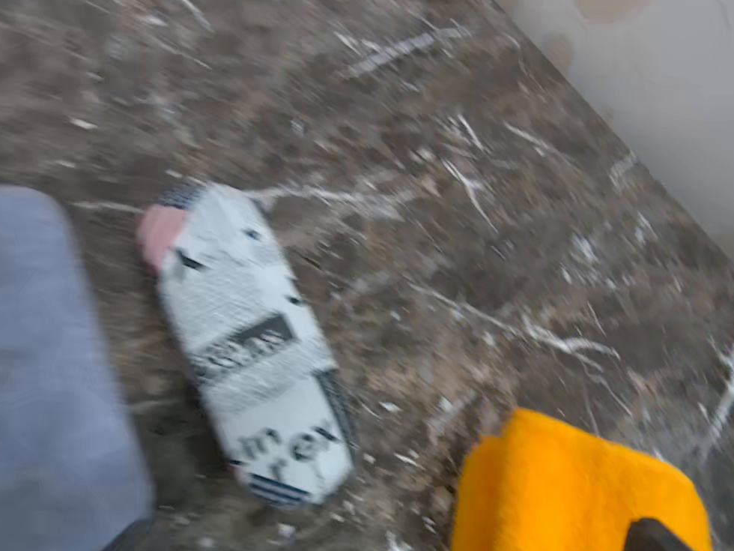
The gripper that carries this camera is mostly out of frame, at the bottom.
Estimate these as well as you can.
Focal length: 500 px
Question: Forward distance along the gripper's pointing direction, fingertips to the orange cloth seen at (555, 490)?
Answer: 3.8 inches.

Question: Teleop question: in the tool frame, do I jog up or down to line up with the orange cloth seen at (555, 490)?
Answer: Down.

